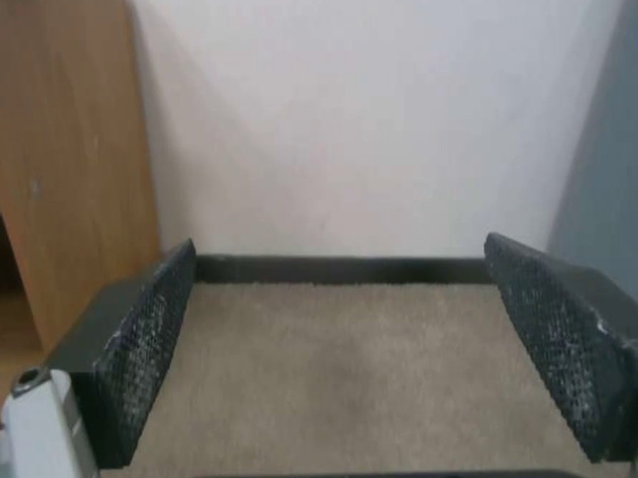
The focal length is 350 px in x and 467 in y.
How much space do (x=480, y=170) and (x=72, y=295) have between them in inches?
28.51

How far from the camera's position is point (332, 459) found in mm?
506

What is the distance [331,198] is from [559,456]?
494 millimetres

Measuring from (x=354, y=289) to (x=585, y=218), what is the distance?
462mm

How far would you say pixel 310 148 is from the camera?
2.218 ft

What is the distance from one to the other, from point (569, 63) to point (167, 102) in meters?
0.745

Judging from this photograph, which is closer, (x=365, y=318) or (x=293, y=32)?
(x=293, y=32)

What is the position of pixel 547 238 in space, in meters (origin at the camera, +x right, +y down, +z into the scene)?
(0.521, -0.001, 0.805)

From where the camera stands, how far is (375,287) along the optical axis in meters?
0.789

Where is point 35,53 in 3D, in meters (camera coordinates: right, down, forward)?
(-0.298, -0.146, 0.355)

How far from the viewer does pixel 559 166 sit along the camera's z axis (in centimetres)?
74.1

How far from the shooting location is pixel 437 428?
0.555 meters

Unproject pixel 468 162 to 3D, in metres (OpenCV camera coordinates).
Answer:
(0.303, -0.117, 0.717)

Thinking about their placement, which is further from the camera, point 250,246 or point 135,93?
point 250,246

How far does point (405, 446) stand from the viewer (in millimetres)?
529

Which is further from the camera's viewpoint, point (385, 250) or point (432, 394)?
point (385, 250)

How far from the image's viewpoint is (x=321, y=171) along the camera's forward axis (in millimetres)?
696

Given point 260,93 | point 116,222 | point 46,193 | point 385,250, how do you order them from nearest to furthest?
point 46,193 < point 116,222 < point 260,93 < point 385,250

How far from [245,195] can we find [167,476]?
0.392m

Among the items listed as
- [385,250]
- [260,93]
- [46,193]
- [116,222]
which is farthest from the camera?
[385,250]

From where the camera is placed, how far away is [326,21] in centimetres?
59.6

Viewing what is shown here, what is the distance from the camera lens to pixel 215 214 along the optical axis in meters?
0.712

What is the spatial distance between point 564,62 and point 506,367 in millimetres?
441
